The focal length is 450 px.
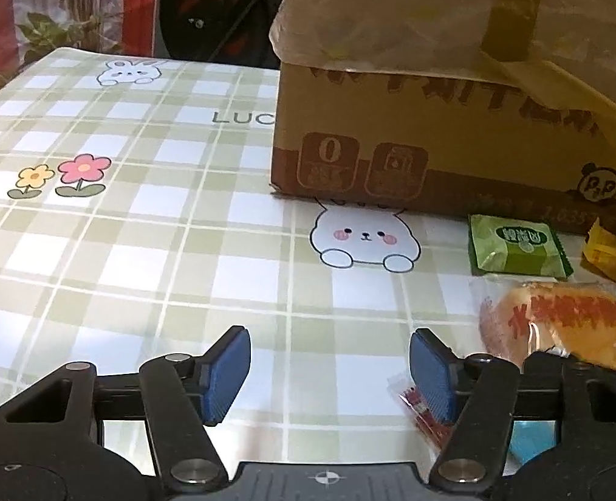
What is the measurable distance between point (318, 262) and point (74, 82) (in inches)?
13.50

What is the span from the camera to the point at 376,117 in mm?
258

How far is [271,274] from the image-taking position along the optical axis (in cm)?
25.2

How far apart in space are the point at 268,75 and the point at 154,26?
778mm

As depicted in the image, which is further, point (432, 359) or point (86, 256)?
point (86, 256)

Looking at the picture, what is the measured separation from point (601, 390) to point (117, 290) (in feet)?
0.73

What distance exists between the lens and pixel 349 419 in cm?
19.2

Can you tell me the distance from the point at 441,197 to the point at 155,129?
9.10 inches

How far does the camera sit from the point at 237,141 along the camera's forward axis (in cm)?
35.1

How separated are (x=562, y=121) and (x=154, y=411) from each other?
0.908ft

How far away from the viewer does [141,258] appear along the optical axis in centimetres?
24.8

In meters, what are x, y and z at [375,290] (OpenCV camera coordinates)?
(0.037, 0.022, 0.252)

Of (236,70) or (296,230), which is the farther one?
(236,70)

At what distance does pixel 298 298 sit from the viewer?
0.24 metres

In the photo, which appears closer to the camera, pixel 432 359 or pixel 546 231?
pixel 432 359

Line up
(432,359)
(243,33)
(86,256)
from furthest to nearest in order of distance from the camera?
(243,33) > (86,256) > (432,359)

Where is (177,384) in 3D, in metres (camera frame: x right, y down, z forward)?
(-0.028, 0.028, 0.091)

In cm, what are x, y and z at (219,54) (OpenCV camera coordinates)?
(-27.8, -59.3, 129.3)

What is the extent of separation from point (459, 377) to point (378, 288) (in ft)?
0.49

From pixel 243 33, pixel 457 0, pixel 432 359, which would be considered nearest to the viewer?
pixel 432 359

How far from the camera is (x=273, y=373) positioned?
0.21m

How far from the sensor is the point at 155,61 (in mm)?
465

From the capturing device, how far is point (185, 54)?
133.8cm
